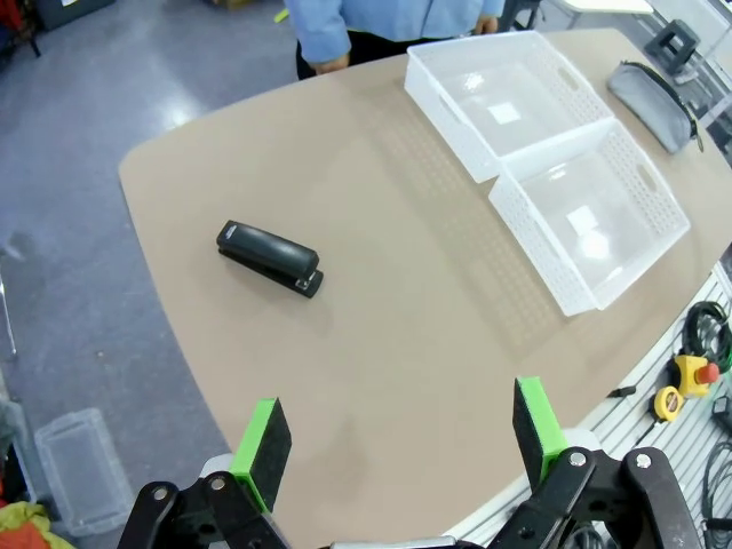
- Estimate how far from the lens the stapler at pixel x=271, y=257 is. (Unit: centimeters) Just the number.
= 40.2
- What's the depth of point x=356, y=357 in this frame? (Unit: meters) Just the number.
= 0.439
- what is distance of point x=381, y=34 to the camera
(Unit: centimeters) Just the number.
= 68.0
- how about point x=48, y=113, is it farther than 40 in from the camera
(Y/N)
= Y
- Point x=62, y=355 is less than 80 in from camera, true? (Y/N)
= Y
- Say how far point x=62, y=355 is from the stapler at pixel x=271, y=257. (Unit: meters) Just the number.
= 1.309
